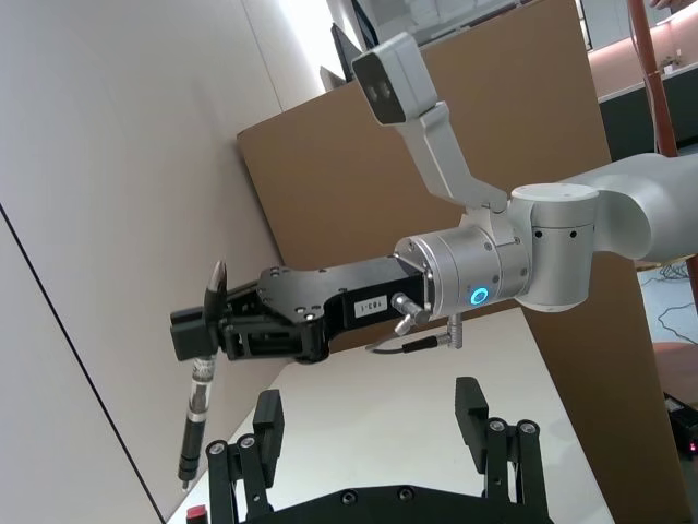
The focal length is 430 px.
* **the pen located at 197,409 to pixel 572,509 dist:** 0.358 meters
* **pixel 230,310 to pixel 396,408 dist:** 0.460 meters
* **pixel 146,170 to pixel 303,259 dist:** 0.415 meters
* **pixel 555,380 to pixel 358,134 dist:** 0.692 meters
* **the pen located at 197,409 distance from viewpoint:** 0.240 meters
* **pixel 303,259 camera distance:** 1.004 meters
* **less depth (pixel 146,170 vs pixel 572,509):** Pixel 572,509
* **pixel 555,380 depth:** 0.949 meters
